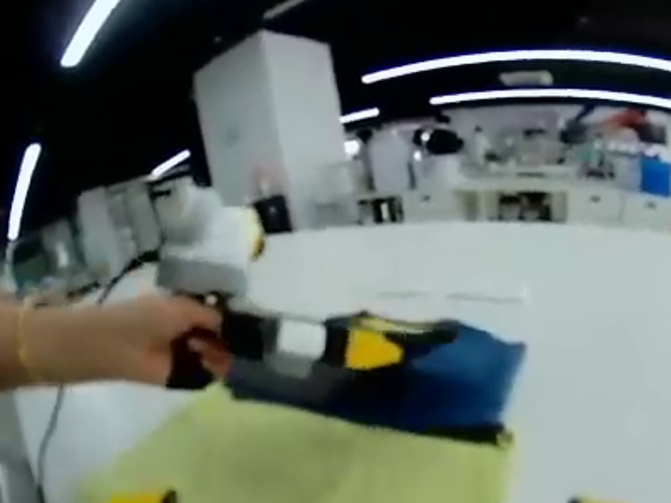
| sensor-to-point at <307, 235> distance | 54 in. |
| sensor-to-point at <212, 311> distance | 9 in. |
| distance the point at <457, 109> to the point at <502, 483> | 280 in. |
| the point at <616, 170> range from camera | 85 in. |
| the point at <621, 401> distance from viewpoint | 9 in. |
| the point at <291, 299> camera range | 26 in. |
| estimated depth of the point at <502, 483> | 7 in. |
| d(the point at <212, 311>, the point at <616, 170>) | 123 in. |
